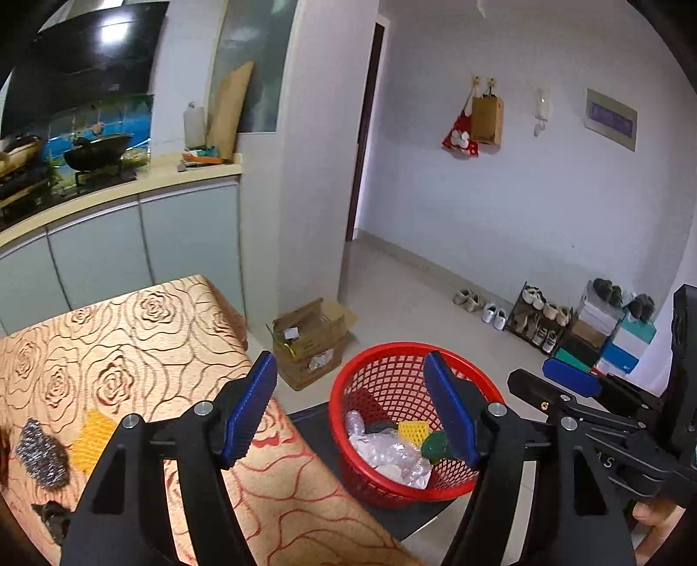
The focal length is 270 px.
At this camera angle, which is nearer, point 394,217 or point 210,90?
point 210,90

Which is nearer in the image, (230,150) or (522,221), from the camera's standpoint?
(230,150)

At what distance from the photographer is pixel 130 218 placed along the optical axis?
2.069ft

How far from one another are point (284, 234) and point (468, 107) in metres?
1.564

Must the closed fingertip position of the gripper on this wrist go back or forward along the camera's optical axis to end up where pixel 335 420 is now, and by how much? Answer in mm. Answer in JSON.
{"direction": "forward", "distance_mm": 98}

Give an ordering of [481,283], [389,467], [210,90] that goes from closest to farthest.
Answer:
[389,467], [210,90], [481,283]

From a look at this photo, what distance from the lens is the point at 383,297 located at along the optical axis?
5.502ft

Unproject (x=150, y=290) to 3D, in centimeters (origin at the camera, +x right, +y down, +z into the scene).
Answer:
(-30.9, 0.2, 33.7)

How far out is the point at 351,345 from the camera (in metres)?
1.282

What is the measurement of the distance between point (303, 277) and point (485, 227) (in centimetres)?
134.7

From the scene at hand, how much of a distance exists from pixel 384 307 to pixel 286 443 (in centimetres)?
142.1

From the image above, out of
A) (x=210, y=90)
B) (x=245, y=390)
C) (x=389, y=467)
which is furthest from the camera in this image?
(x=210, y=90)

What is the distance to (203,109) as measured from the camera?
97.4 cm

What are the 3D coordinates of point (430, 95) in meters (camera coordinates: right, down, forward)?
(0.603, -1.433, 1.532)

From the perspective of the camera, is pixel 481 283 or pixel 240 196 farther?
pixel 481 283

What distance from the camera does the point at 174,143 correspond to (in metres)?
1.009

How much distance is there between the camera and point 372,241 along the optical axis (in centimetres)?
238.8

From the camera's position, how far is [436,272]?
2028 millimetres

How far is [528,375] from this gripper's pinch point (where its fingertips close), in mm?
121

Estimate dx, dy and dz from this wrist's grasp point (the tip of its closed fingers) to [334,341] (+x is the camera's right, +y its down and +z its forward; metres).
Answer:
(-0.053, 0.168, 0.916)

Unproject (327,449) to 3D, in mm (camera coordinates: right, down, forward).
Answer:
(-31, 242, 356)

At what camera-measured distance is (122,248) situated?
0.645 meters

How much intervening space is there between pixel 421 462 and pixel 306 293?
832mm

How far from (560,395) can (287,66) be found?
867 millimetres

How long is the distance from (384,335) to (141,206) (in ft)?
4.042

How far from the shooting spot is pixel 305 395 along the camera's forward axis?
3.325 feet

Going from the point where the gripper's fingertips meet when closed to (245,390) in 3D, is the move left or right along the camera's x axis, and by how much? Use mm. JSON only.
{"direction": "left", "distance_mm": 35}
